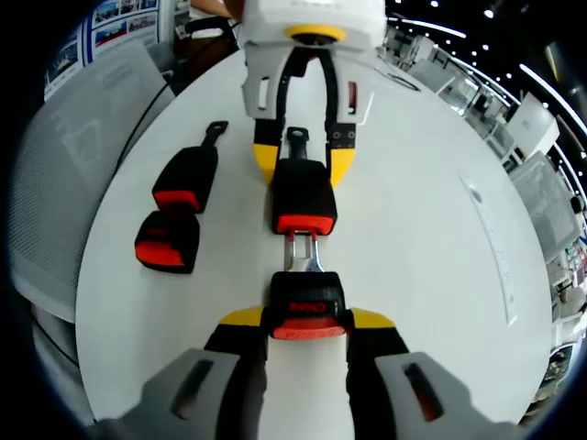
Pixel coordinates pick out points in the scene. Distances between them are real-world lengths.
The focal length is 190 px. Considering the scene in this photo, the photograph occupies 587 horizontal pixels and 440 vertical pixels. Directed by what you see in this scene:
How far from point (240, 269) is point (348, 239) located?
0.313ft

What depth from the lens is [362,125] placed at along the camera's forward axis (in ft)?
0.93

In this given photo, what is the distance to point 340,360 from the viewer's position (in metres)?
0.12

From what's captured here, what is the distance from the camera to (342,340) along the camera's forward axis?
12.5 cm

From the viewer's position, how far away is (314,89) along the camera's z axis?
344 mm

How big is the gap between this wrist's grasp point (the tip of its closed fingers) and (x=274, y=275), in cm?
3.4

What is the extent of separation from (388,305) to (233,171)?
0.20 metres

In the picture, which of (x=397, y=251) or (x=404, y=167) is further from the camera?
(x=404, y=167)

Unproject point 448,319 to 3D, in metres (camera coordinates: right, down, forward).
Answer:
(0.155, 0.099, 0.139)

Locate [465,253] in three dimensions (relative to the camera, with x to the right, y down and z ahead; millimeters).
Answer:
(218, 39, 185)

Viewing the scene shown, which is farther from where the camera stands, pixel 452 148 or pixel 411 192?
pixel 452 148

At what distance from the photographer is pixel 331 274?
0.421ft

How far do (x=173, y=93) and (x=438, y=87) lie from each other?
147.3 cm

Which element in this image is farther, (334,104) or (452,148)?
(452,148)

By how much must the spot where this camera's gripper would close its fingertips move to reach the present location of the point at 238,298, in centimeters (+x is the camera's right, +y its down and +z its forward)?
(-4.9, -0.7, 0.5)

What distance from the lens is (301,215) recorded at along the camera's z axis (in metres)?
0.14

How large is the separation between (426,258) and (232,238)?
192 millimetres

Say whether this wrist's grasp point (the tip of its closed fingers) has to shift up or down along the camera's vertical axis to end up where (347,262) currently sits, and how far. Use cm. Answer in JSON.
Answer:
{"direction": "up", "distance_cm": 3.0}

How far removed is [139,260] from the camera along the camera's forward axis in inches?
4.38

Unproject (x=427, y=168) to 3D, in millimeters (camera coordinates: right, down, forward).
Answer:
(209, -92, 259)

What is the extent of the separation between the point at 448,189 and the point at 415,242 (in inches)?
6.04

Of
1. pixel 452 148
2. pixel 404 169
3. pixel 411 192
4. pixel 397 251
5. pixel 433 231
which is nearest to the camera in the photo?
pixel 397 251

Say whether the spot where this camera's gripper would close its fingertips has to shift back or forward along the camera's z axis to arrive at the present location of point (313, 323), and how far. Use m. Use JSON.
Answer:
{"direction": "back", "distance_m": 0.019}

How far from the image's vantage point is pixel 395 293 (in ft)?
0.49

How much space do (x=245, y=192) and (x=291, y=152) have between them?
0.07m

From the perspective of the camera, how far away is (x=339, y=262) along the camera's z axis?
0.16m

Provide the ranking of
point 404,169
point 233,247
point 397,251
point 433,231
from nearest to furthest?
point 233,247, point 397,251, point 433,231, point 404,169
